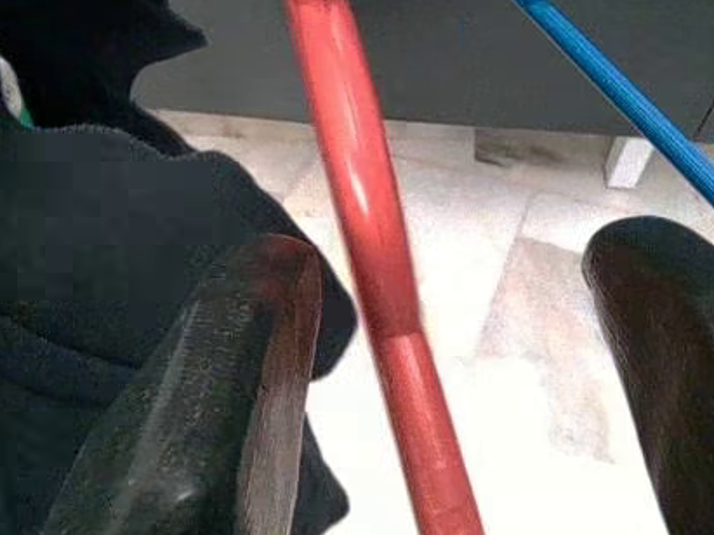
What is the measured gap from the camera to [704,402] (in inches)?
2.64

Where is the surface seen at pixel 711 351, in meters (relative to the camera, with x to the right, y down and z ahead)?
(0.034, 0.008, 0.066)

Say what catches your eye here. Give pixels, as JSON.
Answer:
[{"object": "red hanger", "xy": [355, 174]}]

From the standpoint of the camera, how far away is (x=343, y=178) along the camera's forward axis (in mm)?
125

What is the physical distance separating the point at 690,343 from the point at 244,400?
0.04 meters

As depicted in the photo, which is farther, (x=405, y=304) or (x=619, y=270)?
(x=405, y=304)

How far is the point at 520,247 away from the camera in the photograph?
90.8cm

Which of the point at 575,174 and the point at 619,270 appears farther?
the point at 575,174

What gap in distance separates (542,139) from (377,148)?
0.90 m

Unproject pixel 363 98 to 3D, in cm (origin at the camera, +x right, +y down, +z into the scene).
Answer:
(0.1, -3.0, 12.6)

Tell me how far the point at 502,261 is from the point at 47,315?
81.5 centimetres

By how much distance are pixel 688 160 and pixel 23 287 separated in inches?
6.58

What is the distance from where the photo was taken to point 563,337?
33.76 inches

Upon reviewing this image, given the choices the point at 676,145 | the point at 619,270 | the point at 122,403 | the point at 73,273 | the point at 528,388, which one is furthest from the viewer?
the point at 528,388

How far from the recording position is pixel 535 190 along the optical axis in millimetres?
937

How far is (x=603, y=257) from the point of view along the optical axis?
0.10 meters

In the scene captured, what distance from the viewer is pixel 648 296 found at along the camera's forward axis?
0.264 feet

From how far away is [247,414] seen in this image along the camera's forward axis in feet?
0.21
